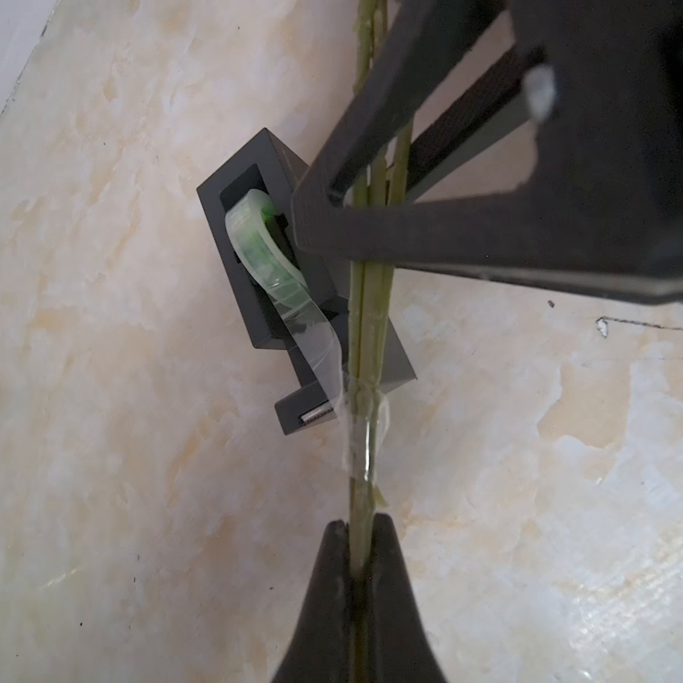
how far is the tape at pixel column 268, row 251 off the gripper centerline, left or right? Roughly is fine. Don't use digits.
left by three centimetres

Looking at this photo, what's the depth of the tape at pixel column 268, row 251? Roughly is fine. Don't use digits.
fourteen centimetres

